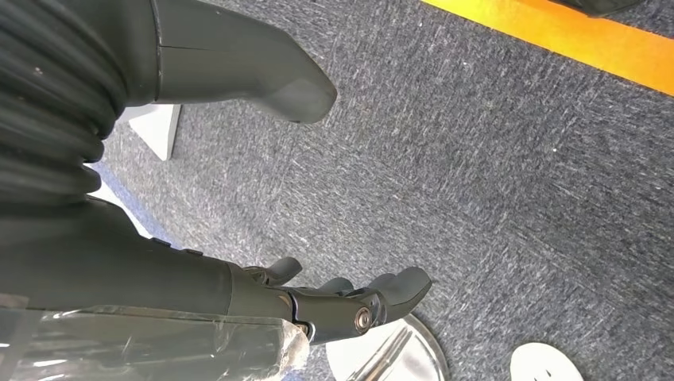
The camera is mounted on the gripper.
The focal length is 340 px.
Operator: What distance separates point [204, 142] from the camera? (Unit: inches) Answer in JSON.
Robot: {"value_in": 41.8}
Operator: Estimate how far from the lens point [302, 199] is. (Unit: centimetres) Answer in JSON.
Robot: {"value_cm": 88.1}
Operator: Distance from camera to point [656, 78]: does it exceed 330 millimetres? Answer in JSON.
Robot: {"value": true}
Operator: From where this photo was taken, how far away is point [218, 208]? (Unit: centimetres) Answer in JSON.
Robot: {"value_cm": 109.2}
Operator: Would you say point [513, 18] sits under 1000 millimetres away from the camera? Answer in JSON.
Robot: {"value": true}
